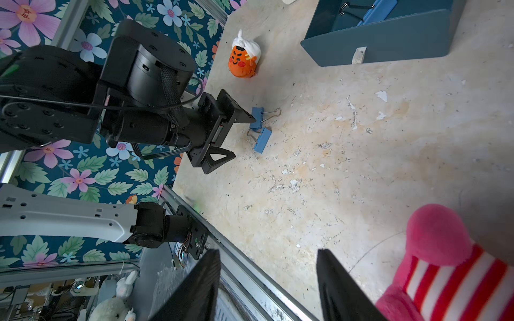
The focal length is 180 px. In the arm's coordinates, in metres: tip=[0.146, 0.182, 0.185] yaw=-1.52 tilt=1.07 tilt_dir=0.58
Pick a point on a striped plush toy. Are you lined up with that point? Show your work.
Striped plush toy: pixel (452, 283)
Where the gripper would land if lowered vertically: (368, 247)
Gap right in the picture ≈ 0.068 m
Gap up in the picture ≈ -0.017 m
Picture right, in the arm's axes = (cos(yaw), sin(yaw)) = (cos(-1.52), sin(-1.52)) = (0.051, -0.999)
Picture up, in the arm's axes = (-sin(yaw), cos(yaw)) = (0.999, 0.051)
Move = gap right × picture right + gap up × picture up = 0.068 × (0.051, -0.999) + (-0.017) × (0.999, 0.051) = (-0.014, -0.069) m
New position = tip + move = (0.146, 0.182) + (-0.014, -0.069) = (0.132, 0.113) m
Length of the move = √((-0.014)² + (-0.069)²) = 0.070 m
Lined up (within 0.02 m)? 0.070 ≥ 0.02, so no
